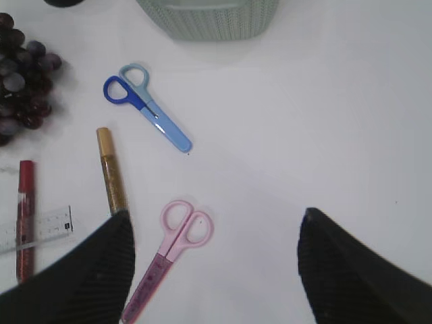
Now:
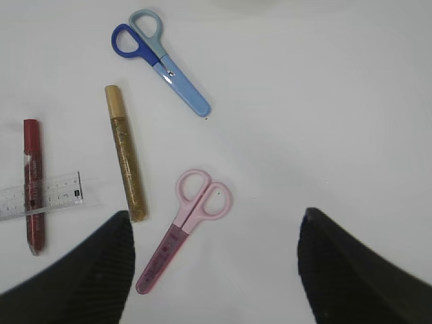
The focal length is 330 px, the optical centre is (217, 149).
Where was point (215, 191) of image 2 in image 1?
[197, 219]
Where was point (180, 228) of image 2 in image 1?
[164, 257]
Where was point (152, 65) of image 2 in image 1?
[140, 109]
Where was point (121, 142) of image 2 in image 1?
[109, 177]
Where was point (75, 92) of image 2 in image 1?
[69, 134]
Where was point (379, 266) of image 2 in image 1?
on the gripper
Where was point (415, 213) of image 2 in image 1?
[378, 232]
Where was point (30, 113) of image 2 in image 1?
[27, 157]
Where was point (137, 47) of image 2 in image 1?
[126, 95]
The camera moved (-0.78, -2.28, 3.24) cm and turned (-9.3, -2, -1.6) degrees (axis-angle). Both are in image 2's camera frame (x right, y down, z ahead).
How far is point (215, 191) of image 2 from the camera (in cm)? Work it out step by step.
Same point in image 1: (197, 219)
Lens distortion: small
Corrected for the turn = (197, 219) rotated by (9.3, 2, 1.6) degrees = (208, 164)
Disparity in y = 164 - 191 = -27 px
Pixels from centre = 164 - 149 = 15 px
Depth = (focal length * move down - pixels from centre * move ahead) / disparity = (330 * (-2.28) - 15 * 3.24) / (-27) = (-752.4 - 48.6) / (-27) = -801 / (-27) = 29.7 cm
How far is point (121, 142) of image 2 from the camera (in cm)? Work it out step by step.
Same point in image 1: (109, 177)
Lens distortion: small
Corrected for the turn = (109, 177) rotated by (9.3, 2, 1.6) degrees = (122, 120)
Disparity in y = 120 - 142 = -22 px
Pixels from centre = 120 - 149 = -29 px
Depth = (focal length * move down - pixels from centre * move ahead) / disparity = (330 * (-2.28) - (-29) * 3.24) / (-22) = (-752.4 - (-93.96)) / (-22) = -658.44 / (-22) = 29.9 cm
